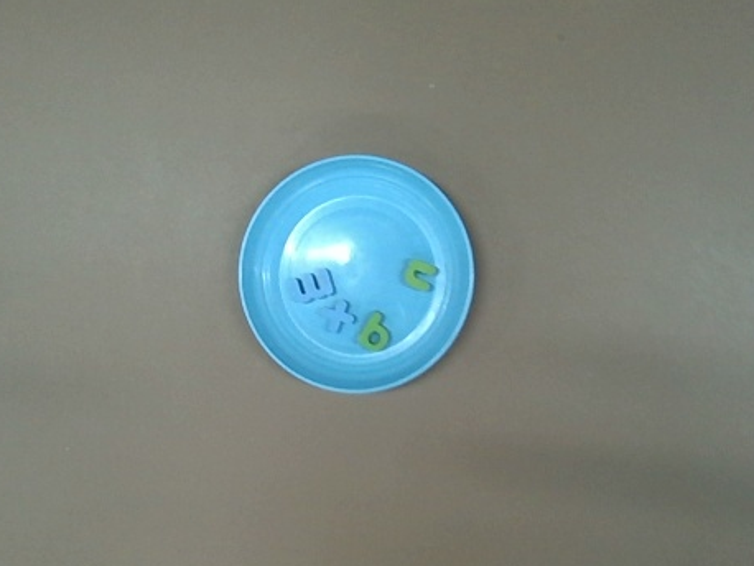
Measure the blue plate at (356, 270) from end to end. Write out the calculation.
Physical size ≈ 20.0 cm
Edges: (356, 155), (356, 392)
Size in pixels = 392 - 155 = 237 px
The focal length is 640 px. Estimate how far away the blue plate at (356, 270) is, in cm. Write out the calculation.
Distance = focal length * physical size / size in pixels = 640 * 20.0 / 237 = 54.0 cm
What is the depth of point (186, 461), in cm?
60.5
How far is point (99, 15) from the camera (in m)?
0.557
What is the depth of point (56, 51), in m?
0.565
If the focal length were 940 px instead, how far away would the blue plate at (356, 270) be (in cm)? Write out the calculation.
Distance = focal length * physical size / size in pixels = 940 * 20.0 / 237 = 79.3 cm
